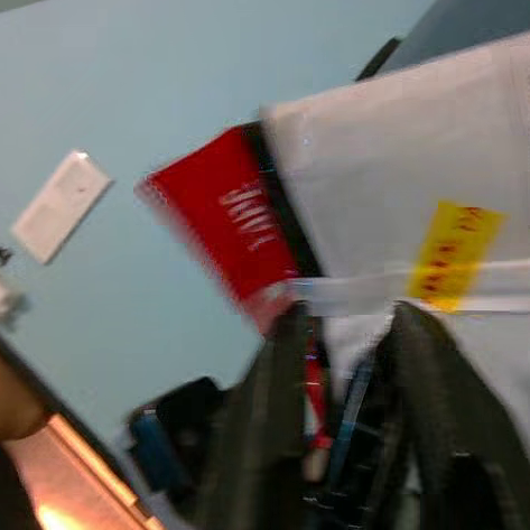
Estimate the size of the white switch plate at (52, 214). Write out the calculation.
Physical span ≈ 16.9 cm
Opposite edges: (27, 248), (92, 164)
Apparent span = sqrt((92 - 27)^2 + (248 - 164)^2) = 106 px
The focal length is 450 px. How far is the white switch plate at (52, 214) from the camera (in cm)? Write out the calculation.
Distance from the camera = focal length * physical span / apparent span = 450 * 16.9 / 106 = 71.7 cm
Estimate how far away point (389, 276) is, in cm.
12.2
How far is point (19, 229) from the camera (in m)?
0.71
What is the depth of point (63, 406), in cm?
70.8
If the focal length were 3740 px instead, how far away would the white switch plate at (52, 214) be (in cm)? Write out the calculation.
Distance from the camera = focal length * physical span / apparent span = 3740 * 16.9 / 106 = 596.3 cm
